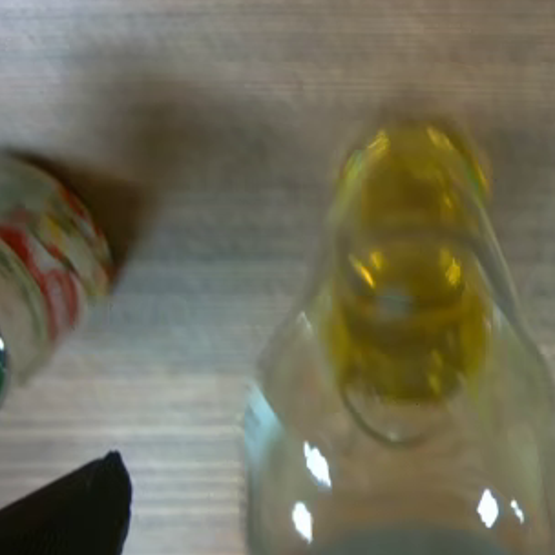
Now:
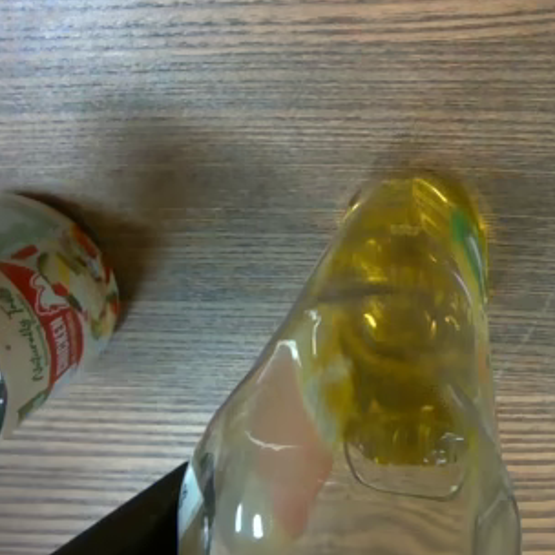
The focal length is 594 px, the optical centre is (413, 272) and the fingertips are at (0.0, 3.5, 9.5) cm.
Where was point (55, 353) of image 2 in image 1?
[53, 318]
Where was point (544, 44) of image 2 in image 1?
out of view
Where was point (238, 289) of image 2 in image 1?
[236, 249]
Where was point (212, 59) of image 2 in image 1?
[206, 7]
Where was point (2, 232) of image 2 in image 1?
out of view
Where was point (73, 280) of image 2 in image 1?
[67, 242]
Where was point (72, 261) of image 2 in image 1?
[64, 223]
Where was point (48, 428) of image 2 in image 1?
[36, 398]
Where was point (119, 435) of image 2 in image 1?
[111, 402]
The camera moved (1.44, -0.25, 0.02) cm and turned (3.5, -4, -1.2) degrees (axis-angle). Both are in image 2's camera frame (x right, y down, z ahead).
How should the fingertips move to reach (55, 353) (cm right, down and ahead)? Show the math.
In image 1: (53, 318)
Lens distortion: small
Without the rotation = (53, 318) rotated by (-3.5, 4, 1.2) degrees = (104, 345)
Disparity in x = 104 - 55 = 49 px
Pixels from centre = 104 - 413 = -309 px
Depth = (focal length * move right - pixels from centre * move ahead) / disparity = (594 * 1.44 - (-309) * 0.02) / 49 = (855.36 - (-6.18)) / 49 = 861.54 / 49 = 17.6 cm
Right of the camera = (x - centre x) * depth / focal length = (55 - 413) * 17.6 / 594 = -10.6 cm
Down from the camera = (y - centre y) * depth / focal length = (353 - 272) * 17.6 / 594 = 2.4 cm
Offset = (right, down, depth) - fingertips = (-10.6, 2.4, 17.6) - (0.0, 3.5, 9.5) = (-10.6, -1.1, 8.1) cm
Between the fingers? no
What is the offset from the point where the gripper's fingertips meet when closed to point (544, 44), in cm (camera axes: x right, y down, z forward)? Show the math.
In image 1: out of view, so can't triangulate
Depth ≈ 16.6 cm
Right of the camera = (x - centre x) * depth / focal length = (544 - 413) * 16.6 / 594 = 3.7 cm
Down from the camera = (y - centre y) * depth / focal length = (44 - 272) * 16.6 / 594 = -6.4 cm
Offset = (right, down, depth) - fingertips = (3.7, -6.4, 16.6) - (0.0, 3.5, 9.5) = (3.7, -9.9, 7.1) cm
Between the fingers? no
